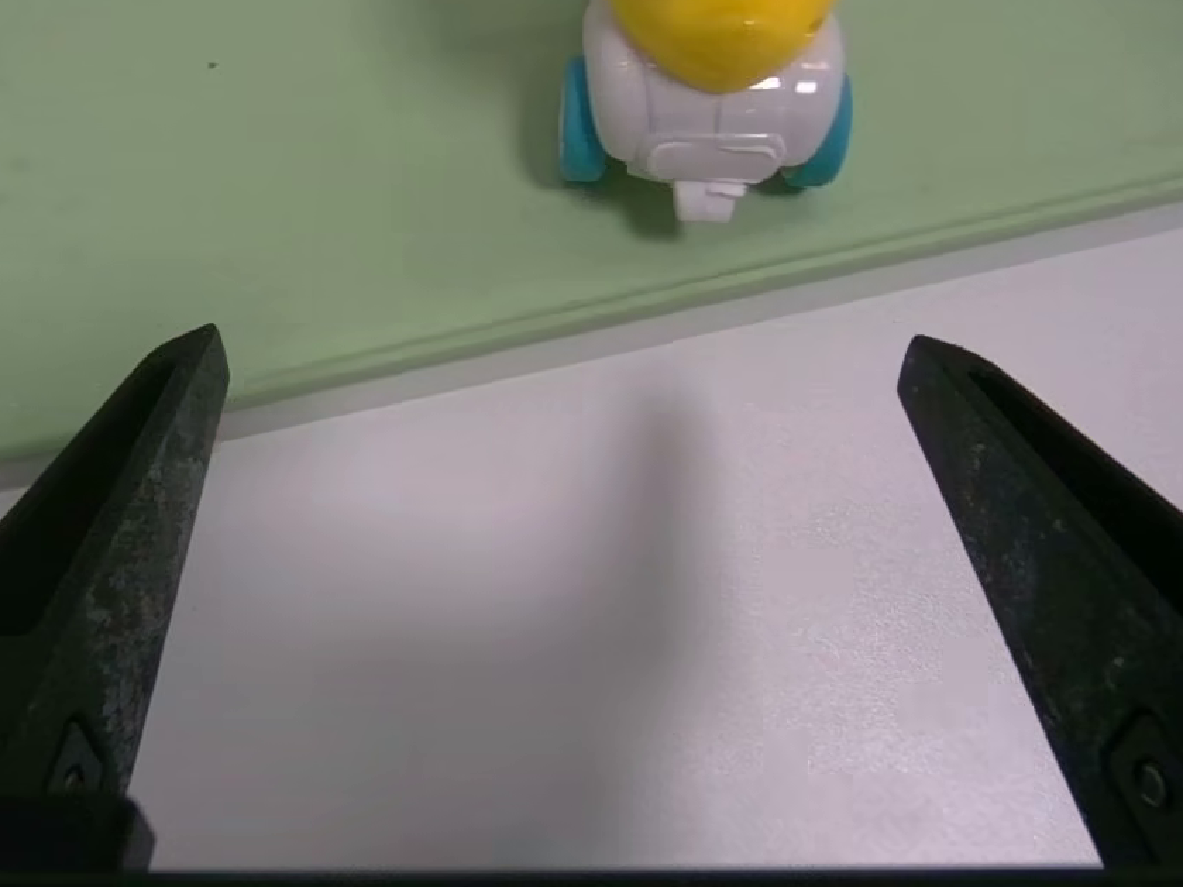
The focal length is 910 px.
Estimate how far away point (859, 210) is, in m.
0.19
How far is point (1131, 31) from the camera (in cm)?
20.6
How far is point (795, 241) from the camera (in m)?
0.19
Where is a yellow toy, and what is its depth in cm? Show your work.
Pixel: (708, 85)
Edge pixels: (584, 40), (840, 47)
Span in the image = sqrt((840 - 584)**2 + (47 - 40)**2) = 256 px
True span ~ 4.7 cm
Distance from the camera = focal length * true span / span in the image = 910 * 4.7 / 256 = 16.7 cm
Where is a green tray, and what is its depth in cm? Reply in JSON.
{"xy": [175, 85], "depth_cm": 20.7}
